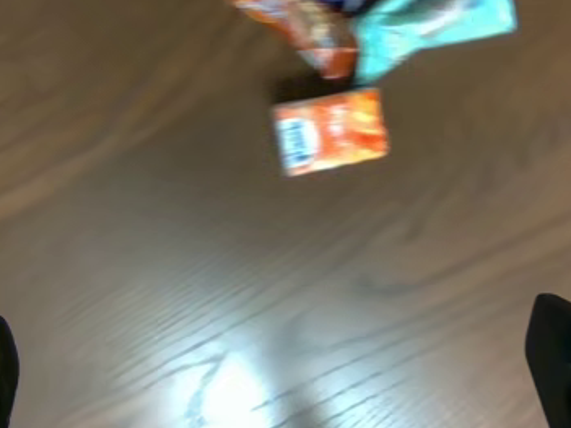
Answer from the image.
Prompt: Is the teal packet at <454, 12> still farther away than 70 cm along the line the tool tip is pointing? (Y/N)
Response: N

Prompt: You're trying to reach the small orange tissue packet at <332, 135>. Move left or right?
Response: Right

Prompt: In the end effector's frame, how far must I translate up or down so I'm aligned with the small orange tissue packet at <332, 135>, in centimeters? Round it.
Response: 7 cm down

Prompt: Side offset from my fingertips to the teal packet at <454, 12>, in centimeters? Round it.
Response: 13 cm right

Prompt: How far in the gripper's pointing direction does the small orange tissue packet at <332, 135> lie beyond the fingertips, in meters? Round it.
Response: 0.28 m

